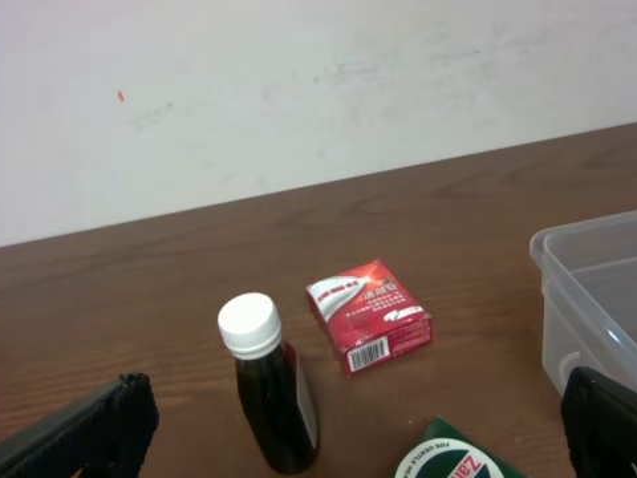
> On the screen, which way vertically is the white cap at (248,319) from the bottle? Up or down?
up
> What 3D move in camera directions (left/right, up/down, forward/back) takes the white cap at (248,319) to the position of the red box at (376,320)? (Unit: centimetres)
right 7.1, down 1.8, forward 9.5
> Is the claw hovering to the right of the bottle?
Yes
